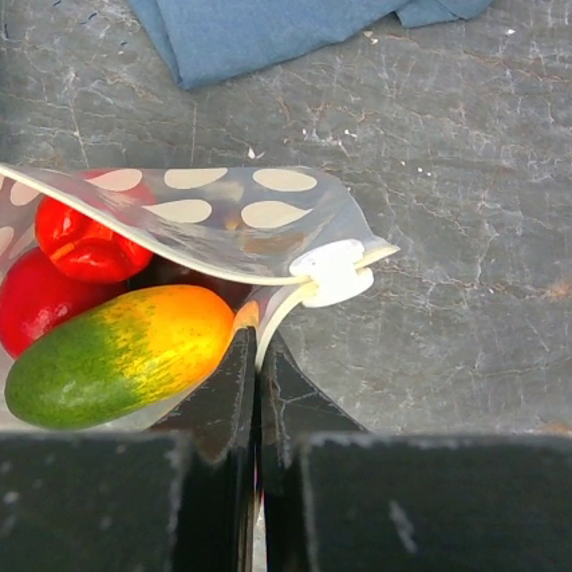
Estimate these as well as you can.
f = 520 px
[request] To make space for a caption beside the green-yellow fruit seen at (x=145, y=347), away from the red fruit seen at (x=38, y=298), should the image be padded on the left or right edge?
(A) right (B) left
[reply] A
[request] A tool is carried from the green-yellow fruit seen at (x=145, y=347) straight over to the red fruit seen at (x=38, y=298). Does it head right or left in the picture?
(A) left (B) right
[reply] A
